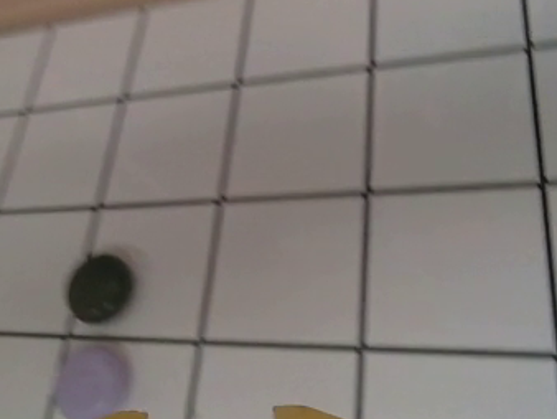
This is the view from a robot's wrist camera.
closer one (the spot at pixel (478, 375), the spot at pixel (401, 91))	spot at pixel (478, 375)
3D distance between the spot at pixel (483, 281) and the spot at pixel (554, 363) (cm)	5.5
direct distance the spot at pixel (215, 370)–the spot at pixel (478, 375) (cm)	14.8
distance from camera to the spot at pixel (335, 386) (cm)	37.2
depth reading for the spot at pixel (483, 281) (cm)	37.7
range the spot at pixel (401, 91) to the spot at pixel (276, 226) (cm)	12.5
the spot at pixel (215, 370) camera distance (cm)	39.5
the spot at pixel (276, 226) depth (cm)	42.9
